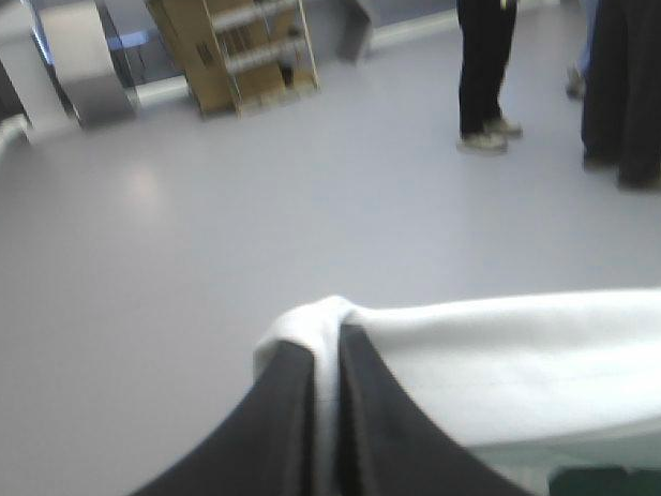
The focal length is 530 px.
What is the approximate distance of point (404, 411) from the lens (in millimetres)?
82

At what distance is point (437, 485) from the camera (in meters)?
0.063

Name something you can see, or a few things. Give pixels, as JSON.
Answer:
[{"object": "T-shirt", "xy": [500, 366]}]

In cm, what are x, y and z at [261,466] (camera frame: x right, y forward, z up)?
(-0.8, 6.7, -2.7)

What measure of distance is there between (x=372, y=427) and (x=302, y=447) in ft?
0.036

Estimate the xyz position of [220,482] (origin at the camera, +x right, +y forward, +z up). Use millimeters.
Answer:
(-13, 64, -27)

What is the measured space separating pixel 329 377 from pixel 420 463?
0.035 meters

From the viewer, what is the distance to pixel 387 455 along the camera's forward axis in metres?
0.070

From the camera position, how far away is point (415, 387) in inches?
5.14

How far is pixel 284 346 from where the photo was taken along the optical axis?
0.104 metres

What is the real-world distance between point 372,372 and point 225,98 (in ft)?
13.970

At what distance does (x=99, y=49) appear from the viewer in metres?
4.032

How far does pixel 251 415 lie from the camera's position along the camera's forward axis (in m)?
0.081

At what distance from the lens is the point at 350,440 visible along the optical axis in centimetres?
8.1

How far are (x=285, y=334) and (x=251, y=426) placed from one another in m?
0.033
